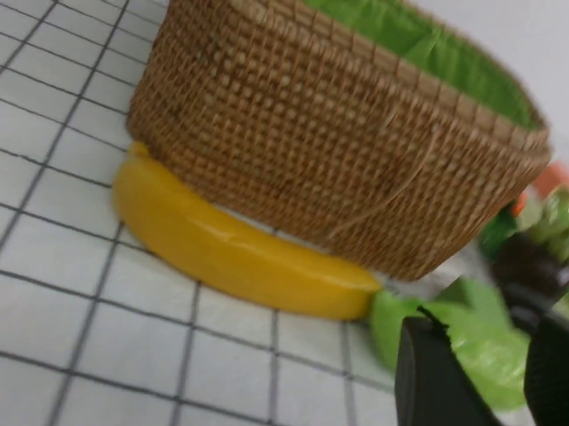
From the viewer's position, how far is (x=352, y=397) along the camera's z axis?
315 mm

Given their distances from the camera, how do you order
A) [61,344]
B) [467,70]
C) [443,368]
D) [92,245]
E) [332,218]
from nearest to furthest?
[443,368], [61,344], [92,245], [332,218], [467,70]

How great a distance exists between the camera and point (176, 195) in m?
0.272

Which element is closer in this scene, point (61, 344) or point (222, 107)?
point (61, 344)

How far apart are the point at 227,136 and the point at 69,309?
124mm

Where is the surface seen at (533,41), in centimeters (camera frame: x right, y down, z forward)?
(38.2, -26.3, 83.3)

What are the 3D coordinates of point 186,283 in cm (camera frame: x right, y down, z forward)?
(-5.4, 4.0, 29.7)

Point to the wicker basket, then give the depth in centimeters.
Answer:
(310, 136), 29.9 centimeters

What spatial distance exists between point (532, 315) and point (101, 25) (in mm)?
425

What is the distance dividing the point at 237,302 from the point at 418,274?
0.430ft

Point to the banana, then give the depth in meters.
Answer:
(232,255), 0.272 meters

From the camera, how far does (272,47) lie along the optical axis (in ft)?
0.888

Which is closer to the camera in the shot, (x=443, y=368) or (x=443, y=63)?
(x=443, y=368)

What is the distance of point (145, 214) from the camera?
27.3cm

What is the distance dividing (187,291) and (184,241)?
3.8 centimetres

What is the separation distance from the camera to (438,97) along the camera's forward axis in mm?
291

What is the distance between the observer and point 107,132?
0.351 meters

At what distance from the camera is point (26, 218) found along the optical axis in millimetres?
264

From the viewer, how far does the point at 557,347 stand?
10.5 centimetres
